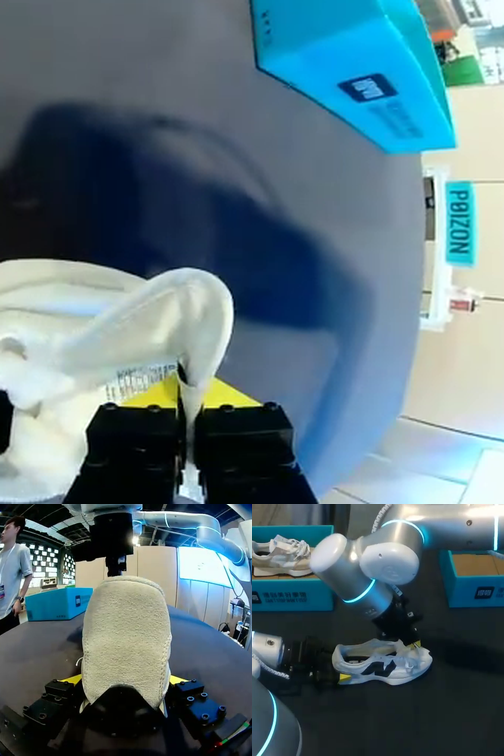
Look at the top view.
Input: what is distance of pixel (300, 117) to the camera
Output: In camera coordinates, pixel (300, 117) has a depth of 318 millimeters.
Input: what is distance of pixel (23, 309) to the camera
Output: In camera coordinates, pixel (23, 309) has a depth of 104 millimeters.
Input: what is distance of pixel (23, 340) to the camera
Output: In camera coordinates, pixel (23, 340) has a depth of 99 millimeters.
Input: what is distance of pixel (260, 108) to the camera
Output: In camera coordinates, pixel (260, 108) has a depth of 272 millimeters.
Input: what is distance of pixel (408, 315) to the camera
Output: In camera coordinates, pixel (408, 315) has a depth of 652 millimeters.
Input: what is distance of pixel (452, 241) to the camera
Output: In camera coordinates, pixel (452, 241) has a depth of 1318 millimeters.
